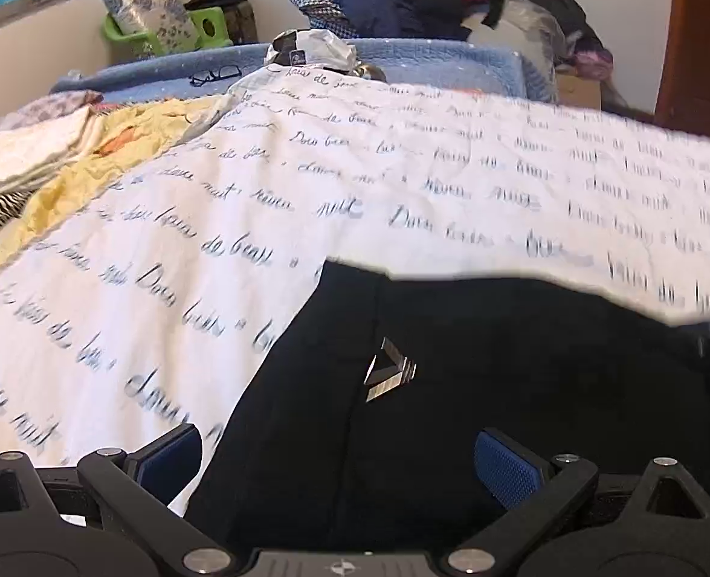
| the small silver logo distance from viewpoint | 23.4 cm |
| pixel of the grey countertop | no grey countertop in this image |
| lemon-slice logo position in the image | not in this picture |
